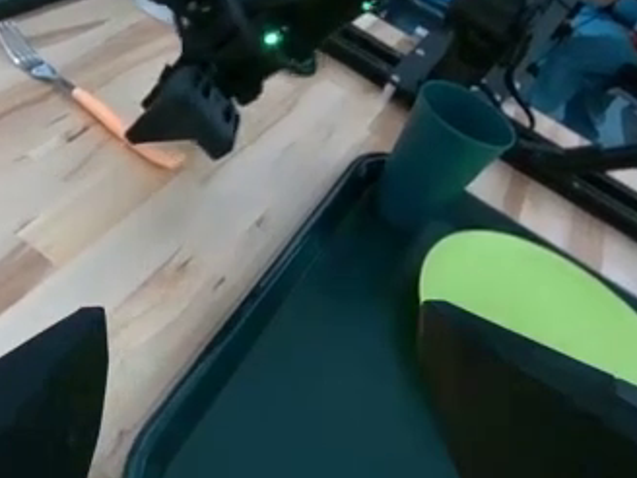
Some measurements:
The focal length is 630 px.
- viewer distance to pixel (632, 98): 231 centimetres.
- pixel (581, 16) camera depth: 233 centimetres.
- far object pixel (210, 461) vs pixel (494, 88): Pixel (494, 88).
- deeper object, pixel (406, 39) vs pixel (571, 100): Pixel (571, 100).
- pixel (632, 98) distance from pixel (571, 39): 28 centimetres.
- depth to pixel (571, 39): 234 centimetres.
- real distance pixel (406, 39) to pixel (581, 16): 174 centimetres.
